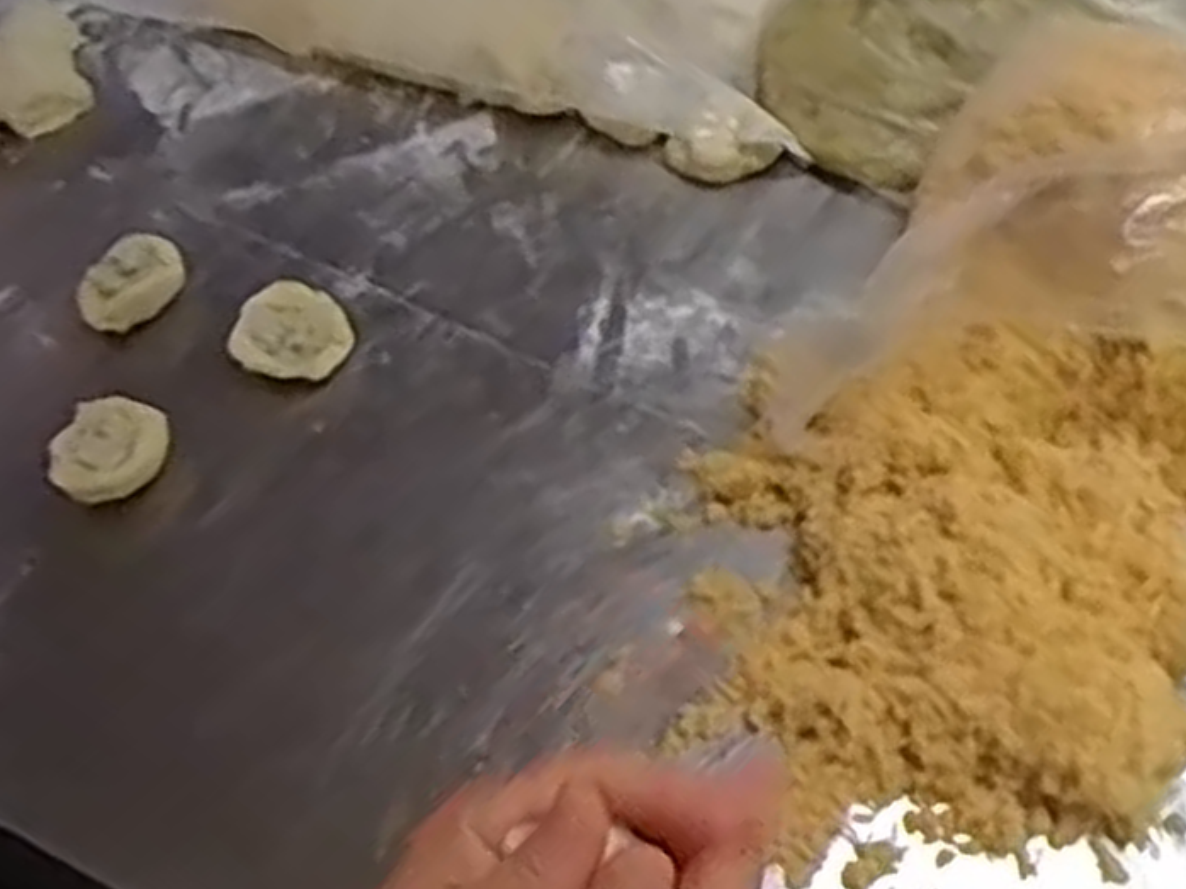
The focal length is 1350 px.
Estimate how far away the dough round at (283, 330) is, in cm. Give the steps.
Opposite edges: (227, 336), (356, 336)
Real span ≈ 6.2 cm
Span in pixels = 356 - 227 = 129 px
Distance = focal length × real span / span in pixels = 1350 × 6.2 / 129 = 64.9 cm
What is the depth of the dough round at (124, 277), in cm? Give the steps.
Opposite edges: (87, 325), (172, 242)
Real span ≈ 5.8 cm
Span in pixels = √((172 - 87)² + (325 - 242)²) = 119 px
Distance = focal length × real span / span in pixels = 1350 × 5.8 / 119 = 65.8 cm
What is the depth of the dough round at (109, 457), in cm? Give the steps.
Opposite edges: (46, 449), (169, 449)
Real span ≈ 5.6 cm
Span in pixels = 169 - 46 = 123 px
Distance = focal length × real span / span in pixels = 1350 × 5.6 / 123 = 61.5 cm
